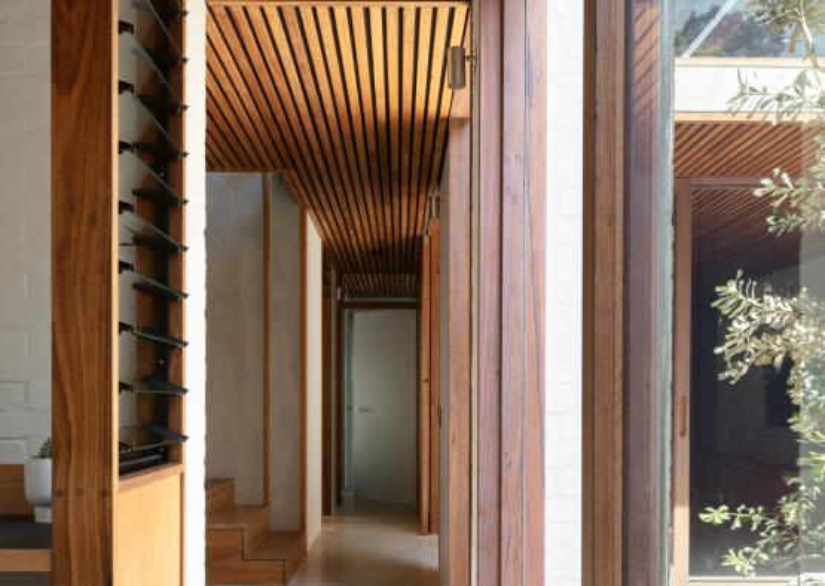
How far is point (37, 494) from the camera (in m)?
2.270
